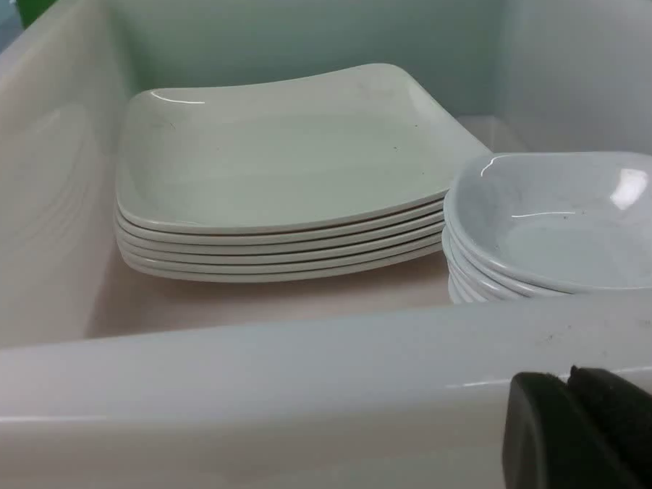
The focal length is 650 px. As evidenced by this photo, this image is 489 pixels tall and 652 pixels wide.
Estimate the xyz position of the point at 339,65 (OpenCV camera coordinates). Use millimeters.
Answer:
(12, -162, 594)

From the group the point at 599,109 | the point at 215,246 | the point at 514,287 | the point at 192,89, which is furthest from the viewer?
the point at 192,89

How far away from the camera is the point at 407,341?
0.139 metres

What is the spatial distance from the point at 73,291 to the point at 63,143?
90 millimetres

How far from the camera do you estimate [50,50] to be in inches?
15.57

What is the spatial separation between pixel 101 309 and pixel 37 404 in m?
0.274

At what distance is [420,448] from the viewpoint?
0.445 feet

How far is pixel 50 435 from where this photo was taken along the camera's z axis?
12.8 cm

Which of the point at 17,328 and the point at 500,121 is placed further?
the point at 500,121

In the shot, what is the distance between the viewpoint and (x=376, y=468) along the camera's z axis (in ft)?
0.456

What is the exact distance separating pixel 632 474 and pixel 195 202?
1.245 ft

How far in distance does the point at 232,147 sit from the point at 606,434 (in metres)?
0.435

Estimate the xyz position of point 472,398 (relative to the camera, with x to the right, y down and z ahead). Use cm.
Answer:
(2.9, 3.1, 12.9)

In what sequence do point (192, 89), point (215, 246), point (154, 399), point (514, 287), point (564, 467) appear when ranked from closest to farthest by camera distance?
point (564, 467) < point (154, 399) < point (514, 287) < point (215, 246) < point (192, 89)

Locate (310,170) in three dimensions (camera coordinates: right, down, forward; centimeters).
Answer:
(-1.1, -5.4, 47.7)

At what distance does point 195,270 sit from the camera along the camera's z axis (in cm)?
37.0

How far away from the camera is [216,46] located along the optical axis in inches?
22.77

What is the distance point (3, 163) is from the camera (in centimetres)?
31.0

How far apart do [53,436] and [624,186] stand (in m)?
0.309

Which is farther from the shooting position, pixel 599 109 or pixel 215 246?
pixel 599 109

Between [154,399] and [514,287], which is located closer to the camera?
[154,399]

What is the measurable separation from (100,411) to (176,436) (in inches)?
0.63

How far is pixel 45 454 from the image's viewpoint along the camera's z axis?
0.131 meters
